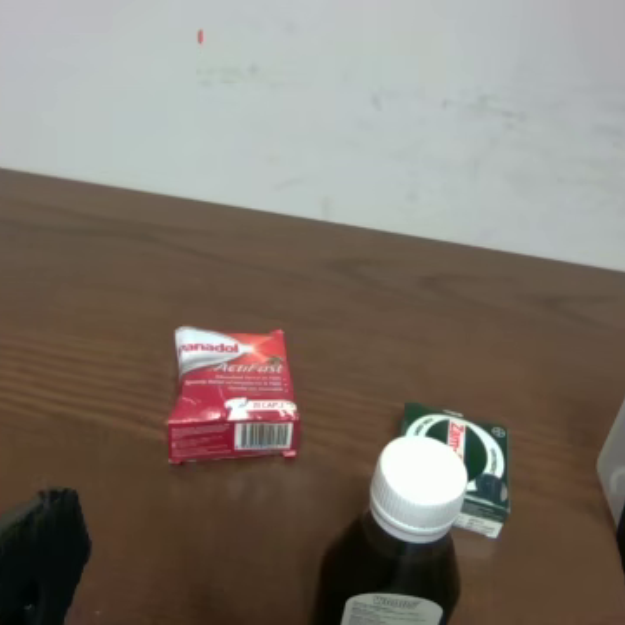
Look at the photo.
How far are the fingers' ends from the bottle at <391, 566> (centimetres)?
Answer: 10.6
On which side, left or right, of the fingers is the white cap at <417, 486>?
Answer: right
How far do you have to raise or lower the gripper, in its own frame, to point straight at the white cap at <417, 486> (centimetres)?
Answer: down by 5.3
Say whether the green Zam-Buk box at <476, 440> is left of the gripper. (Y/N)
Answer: N
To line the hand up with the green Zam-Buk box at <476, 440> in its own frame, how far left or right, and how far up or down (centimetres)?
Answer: right by 7.7, then down by 13.2
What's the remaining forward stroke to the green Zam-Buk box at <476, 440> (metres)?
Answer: 0.184
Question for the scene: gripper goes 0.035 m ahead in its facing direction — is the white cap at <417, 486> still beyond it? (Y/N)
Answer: Y
